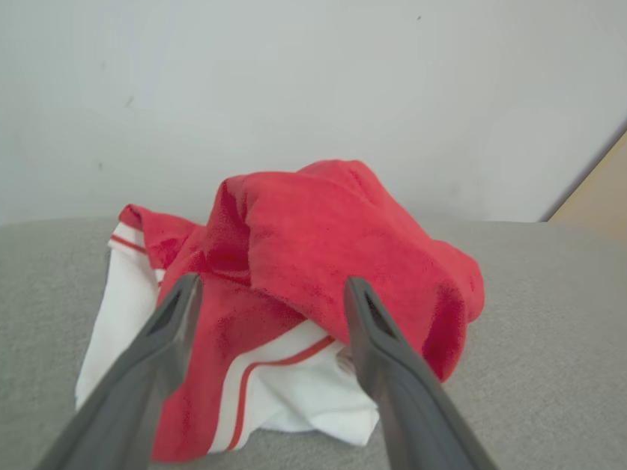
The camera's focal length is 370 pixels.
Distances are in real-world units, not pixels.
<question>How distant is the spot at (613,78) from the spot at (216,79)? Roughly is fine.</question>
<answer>Around 31 in.</answer>
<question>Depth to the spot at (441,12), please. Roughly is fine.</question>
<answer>Around 21 in.</answer>
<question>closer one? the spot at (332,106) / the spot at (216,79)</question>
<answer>The spot at (216,79).</answer>
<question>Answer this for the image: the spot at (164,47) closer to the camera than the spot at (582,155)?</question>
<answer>Yep.</answer>
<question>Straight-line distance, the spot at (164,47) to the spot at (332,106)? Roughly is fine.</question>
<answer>Around 9 in.</answer>
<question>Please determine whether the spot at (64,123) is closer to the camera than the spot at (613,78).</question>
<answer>Yep.</answer>
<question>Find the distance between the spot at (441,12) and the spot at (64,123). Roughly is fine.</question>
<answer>Around 20 in.</answer>
